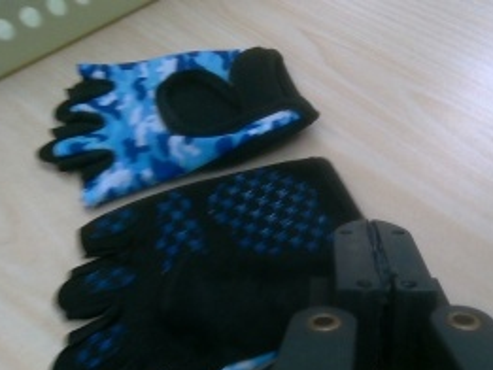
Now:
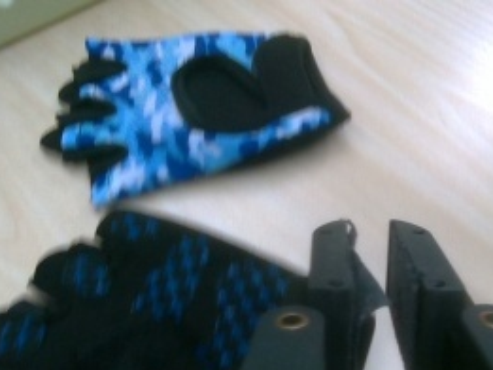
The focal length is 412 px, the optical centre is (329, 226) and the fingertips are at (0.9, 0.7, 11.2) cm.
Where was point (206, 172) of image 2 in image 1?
[186, 170]
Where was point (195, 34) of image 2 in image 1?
[176, 55]
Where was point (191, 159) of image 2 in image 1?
[172, 159]
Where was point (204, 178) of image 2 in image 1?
[184, 174]
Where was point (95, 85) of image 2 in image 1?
[86, 103]
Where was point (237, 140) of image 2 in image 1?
[213, 141]
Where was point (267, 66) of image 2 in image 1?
[242, 77]
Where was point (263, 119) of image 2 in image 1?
[238, 122]
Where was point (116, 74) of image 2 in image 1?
[104, 93]
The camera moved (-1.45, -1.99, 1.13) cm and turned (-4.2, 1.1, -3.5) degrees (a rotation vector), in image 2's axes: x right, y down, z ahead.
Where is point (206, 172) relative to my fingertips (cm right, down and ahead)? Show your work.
In image 1: (186, 170)
Lens distortion: small
Without the rotation = (186, 170) rotated by (4.2, -1.1, 3.5) degrees = (180, 129)
Disparity in y = 129 - 172 = -43 px
Pixels from centre = 129 - 226 = -97 px
Depth = (focal length · move down - pixels from centre · move ahead) / disparity = (412 · (-1.99) - (-97) · 1.13) / (-43) = (-819.88 - (-109.61)) / (-43) = -710.27 / (-43) = 16.5 cm
Right of the camera = (x - centre x) · depth / focal length = (206 - 329) · 16.5 / 412 = -4.9 cm
Down from the camera = (y - centre y) · depth / focal length = (172 - 226) · 16.5 / 412 = -2.2 cm
From the fingertips = (right, down, depth) - fingertips = (-4.9, -2.2, 16.5) - (0.9, 0.7, 11.2) = (-5.8, -2.9, 5.3) cm
Between the fingers? no
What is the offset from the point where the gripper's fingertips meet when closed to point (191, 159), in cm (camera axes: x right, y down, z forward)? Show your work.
In image 1: (172, 159)
Lens distortion: small
Without the rotation = (172, 159) rotated by (4.2, -1.1, 3.5) degrees = (166, 117)
Disparity in y = 117 - 159 = -42 px
Pixels from centre = 117 - 226 = -109 px
Depth = (focal length · move down - pixels from centre · move ahead) / disparity = (412 · (-1.99) - (-109) · 1.13) / (-42) = (-819.88 - (-123.17)) / (-42) = -696.71 / (-42) = 16.6 cm
Right of the camera = (x - centre x) · depth / focal length = (191 - 329) · 16.6 / 412 = -5.6 cm
Down from the camera = (y - centre y) · depth / focal length = (159 - 226) · 16.6 / 412 = -2.7 cm
From the fingertips = (right, down, depth) - fingertips = (-5.6, -2.7, 16.6) - (0.9, 0.7, 11.2) = (-6.5, -3.4, 5.4) cm
Between the fingers? no
